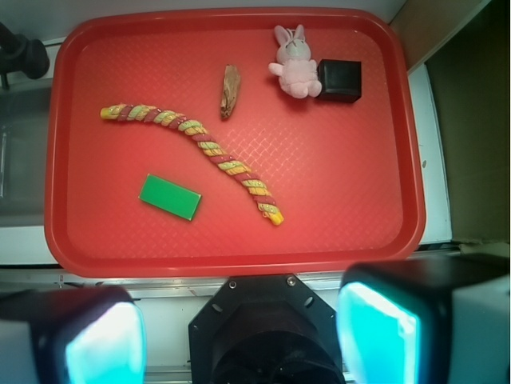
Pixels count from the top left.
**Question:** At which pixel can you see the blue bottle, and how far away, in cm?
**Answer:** I don't see a blue bottle.

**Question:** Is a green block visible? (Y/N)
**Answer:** Y

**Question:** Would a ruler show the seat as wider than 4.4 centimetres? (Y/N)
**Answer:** I don't see any seat in this image.

